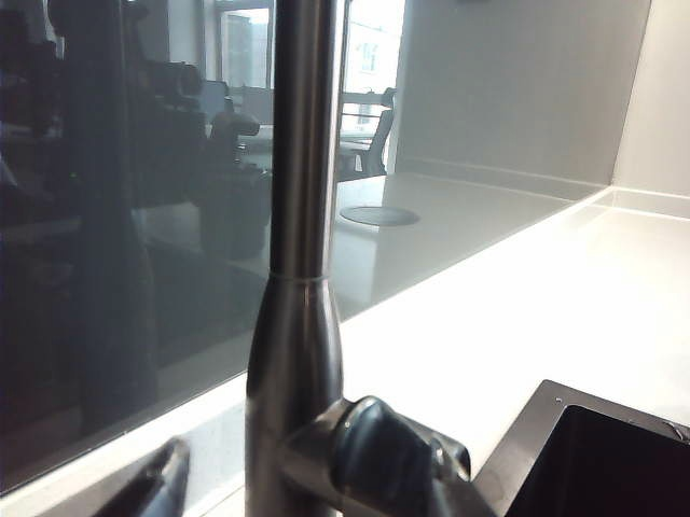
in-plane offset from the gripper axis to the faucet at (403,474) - Right: 2 centimeters / down: 2 centimeters.
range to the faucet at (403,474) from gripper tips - 3 centimeters.
